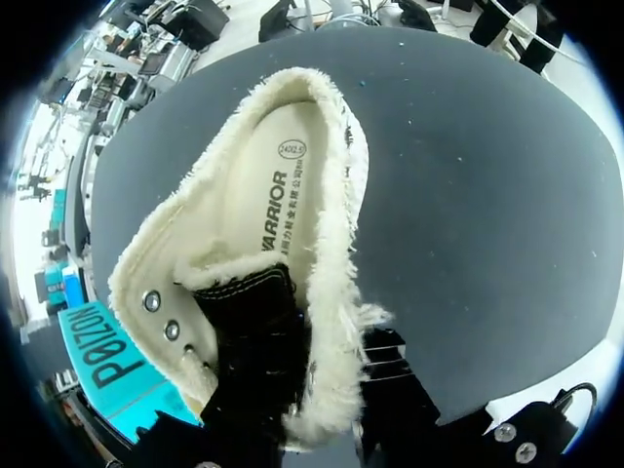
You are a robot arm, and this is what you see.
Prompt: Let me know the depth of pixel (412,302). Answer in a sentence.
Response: From the viewpoint of this photo, pixel (412,302) is 12.0 cm away.

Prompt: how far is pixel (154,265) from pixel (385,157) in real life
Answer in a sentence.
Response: The direct distance between pixel (385,157) and pixel (154,265) works out to 13.7 cm.

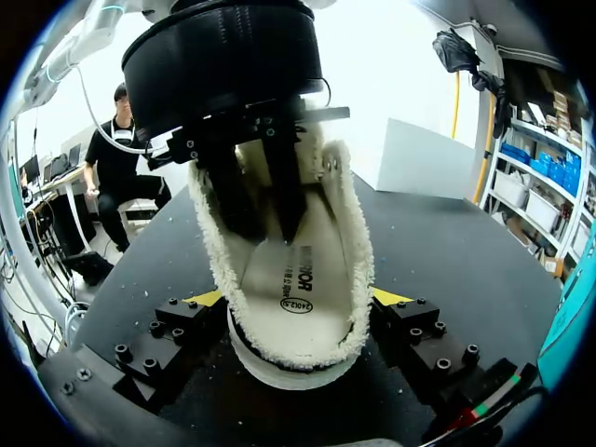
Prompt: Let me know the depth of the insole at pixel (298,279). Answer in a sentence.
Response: From the viewpoint of this photo, the insole at pixel (298,279) is 11.7 cm away.

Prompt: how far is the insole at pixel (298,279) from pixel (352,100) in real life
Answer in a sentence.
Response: The direct distance between pixel (352,100) and the insole at pixel (298,279) works out to 154.8 cm.

